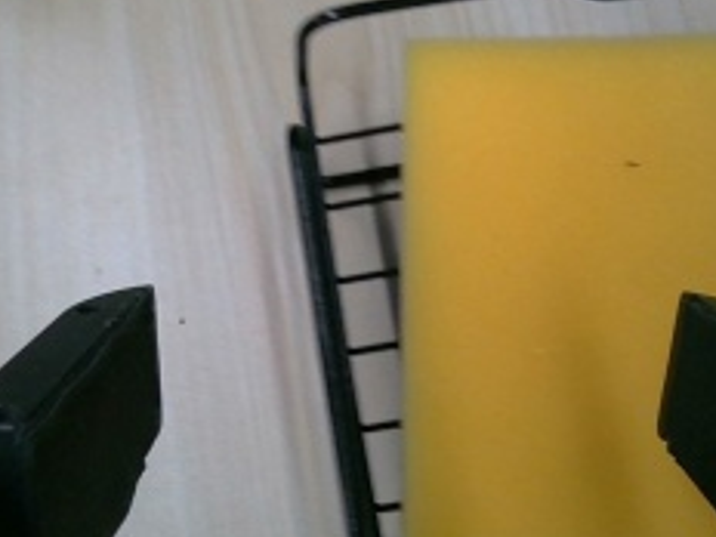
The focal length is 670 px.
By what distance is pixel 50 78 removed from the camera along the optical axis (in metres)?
0.210

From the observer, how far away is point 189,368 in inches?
7.50

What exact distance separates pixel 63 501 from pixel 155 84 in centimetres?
16.5

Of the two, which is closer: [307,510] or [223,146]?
[307,510]

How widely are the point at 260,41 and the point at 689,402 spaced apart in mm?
169

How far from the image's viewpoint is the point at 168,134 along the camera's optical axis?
20.5 centimetres

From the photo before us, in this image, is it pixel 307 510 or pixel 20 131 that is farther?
pixel 20 131

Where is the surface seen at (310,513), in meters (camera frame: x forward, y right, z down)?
(0.182, -0.013, 0.067)

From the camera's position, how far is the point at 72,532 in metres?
0.070

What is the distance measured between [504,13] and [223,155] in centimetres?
9.7

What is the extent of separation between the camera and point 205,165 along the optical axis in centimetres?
20.2

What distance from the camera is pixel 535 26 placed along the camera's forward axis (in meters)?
0.206

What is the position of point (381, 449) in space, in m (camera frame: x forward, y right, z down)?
(0.184, 0.006, 0.050)

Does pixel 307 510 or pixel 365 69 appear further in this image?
pixel 365 69

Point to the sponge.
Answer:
(578, 322)

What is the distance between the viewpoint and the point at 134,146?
8.05 inches

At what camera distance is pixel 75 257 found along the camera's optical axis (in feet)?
0.650

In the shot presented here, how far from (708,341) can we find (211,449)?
0.140 m
